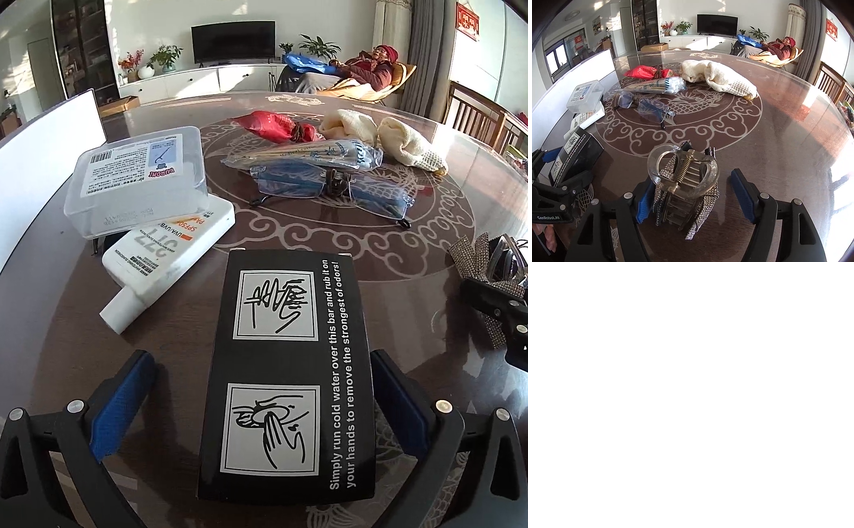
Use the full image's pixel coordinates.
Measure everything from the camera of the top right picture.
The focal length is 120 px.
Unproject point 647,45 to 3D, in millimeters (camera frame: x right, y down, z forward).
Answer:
(-1134, -2232, 2211)

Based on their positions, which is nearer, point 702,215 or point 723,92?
point 702,215

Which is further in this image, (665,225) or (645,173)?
(645,173)

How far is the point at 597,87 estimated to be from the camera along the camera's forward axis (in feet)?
0.55

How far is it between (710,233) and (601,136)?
20.0 centimetres

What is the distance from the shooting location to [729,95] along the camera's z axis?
221mm

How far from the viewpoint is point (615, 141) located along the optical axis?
0.506ft

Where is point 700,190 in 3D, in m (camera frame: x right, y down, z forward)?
(0.004, 0.038, 0.085)

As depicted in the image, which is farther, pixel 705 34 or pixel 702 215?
pixel 705 34

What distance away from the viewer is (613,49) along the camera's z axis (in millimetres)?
2590

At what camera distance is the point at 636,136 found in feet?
0.53

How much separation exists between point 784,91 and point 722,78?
20.6 cm

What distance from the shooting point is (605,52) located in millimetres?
290

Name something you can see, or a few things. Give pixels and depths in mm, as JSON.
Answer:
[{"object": "hair clip", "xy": [685, 181], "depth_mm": 90}]

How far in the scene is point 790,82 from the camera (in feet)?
1.02

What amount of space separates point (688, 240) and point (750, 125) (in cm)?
16.8

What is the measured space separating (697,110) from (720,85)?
0.220 ft

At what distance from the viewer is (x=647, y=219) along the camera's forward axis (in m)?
0.10
